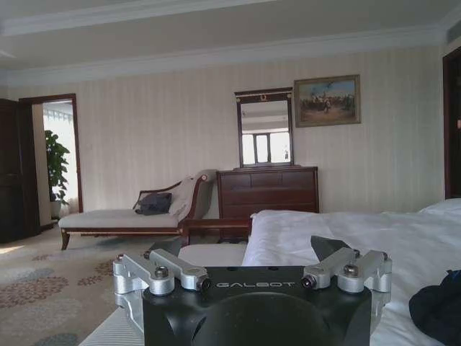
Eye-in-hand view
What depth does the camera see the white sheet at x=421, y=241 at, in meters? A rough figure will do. around 1.01 m
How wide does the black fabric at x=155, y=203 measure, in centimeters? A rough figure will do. around 27 cm
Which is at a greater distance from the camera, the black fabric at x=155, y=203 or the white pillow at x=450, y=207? the black fabric
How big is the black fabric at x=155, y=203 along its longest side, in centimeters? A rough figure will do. around 38 cm
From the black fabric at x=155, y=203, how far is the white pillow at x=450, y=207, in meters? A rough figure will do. around 2.79 m
